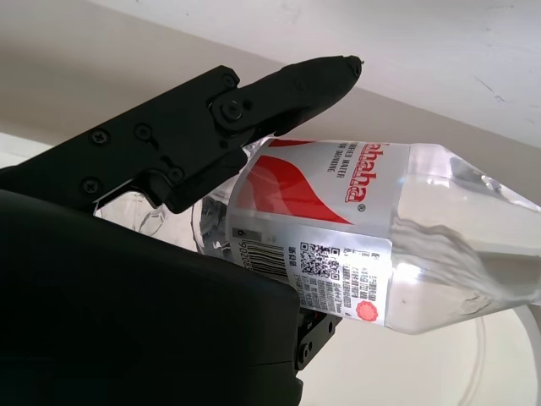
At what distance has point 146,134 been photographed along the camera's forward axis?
0.248 feet

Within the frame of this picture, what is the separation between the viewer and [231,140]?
0.085 metres

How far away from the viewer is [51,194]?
0.215ft

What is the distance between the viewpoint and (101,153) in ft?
0.232

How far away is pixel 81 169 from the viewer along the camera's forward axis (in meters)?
0.068

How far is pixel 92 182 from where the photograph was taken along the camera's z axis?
6.9cm

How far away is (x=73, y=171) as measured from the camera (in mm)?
68

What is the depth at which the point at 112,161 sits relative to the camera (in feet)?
0.234

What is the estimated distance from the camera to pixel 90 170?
6.9cm
